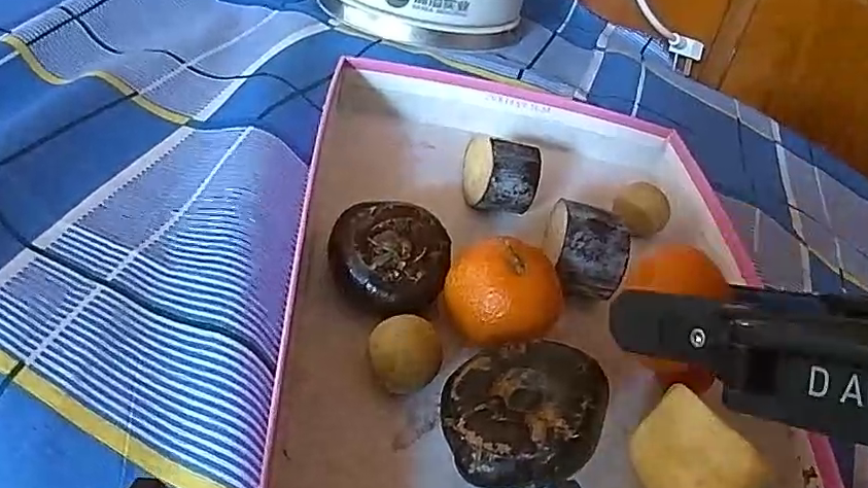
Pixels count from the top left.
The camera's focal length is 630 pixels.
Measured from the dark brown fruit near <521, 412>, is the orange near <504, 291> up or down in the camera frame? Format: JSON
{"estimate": "up"}
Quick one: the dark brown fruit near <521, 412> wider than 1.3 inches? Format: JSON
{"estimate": true}
